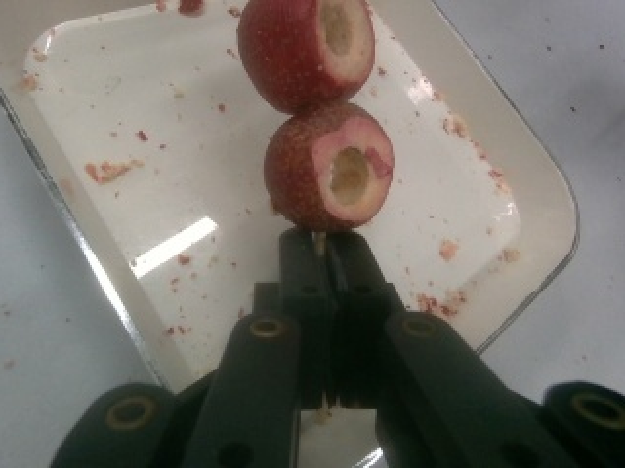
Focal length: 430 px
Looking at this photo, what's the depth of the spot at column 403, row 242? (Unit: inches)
It's roughly 5.4 inches from the lens.
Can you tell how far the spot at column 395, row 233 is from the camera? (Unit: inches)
The camera is 5.4 inches from the spot at column 395, row 233.
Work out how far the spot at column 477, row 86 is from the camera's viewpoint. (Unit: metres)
Depth: 0.164 metres.
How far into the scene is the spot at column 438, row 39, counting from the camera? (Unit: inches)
Its depth is about 6.6 inches.
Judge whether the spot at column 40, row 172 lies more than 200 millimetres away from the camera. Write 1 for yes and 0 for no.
0
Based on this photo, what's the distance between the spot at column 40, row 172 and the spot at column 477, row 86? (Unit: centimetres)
About 15.0 centimetres, straight-line.
